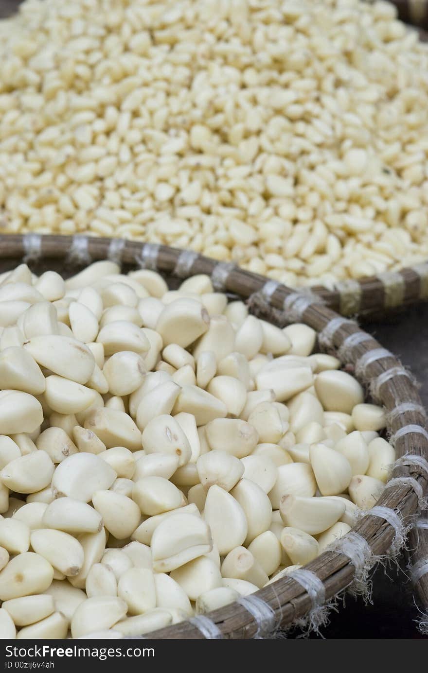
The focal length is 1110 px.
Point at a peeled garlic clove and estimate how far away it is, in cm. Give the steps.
Location: (62, 356)
Edges: (27, 341), (93, 370)
Apparent span = √((93 − 27)² + (370 − 341)²) = 72 px
Physical span ≈ 2.8 cm
Depth = focal length × physical span ÷ apparent span = 1110 × 2.8 ÷ 72 = 43.2 cm
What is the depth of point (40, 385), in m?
0.423
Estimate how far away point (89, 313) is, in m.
0.470
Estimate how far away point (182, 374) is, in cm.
47.2
